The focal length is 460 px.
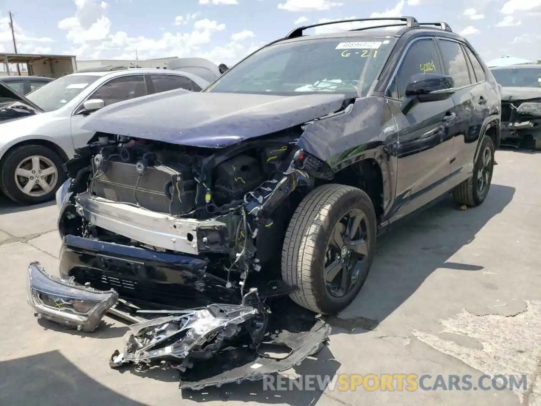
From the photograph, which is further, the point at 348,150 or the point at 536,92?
the point at 536,92

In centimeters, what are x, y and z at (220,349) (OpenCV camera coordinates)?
(-26, 77, 243)

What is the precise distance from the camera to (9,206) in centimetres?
593

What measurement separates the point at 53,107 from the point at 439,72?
497cm

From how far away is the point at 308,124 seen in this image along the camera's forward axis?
2.76 metres

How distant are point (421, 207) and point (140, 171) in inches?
99.8

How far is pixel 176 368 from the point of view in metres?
2.54

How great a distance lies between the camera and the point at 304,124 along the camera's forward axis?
2.78 m

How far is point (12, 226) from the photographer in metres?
5.10

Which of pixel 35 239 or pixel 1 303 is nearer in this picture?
pixel 1 303

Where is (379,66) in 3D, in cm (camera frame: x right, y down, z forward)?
(81, -102, 346)

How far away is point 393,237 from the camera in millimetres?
4547

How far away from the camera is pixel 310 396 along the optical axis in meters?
2.35

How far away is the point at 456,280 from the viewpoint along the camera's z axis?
143 inches

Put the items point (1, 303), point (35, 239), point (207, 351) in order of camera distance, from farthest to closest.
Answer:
point (35, 239), point (1, 303), point (207, 351)

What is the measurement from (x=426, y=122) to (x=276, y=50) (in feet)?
4.94

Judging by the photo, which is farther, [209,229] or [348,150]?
[348,150]

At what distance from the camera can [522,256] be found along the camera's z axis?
409cm

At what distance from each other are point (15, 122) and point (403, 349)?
540 cm

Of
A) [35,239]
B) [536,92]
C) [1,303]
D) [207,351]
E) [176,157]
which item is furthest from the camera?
[536,92]

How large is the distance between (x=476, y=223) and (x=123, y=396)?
3987 millimetres

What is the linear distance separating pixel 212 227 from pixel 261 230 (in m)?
0.39

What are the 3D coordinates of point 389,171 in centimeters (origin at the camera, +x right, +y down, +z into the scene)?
(86, -23, 333)
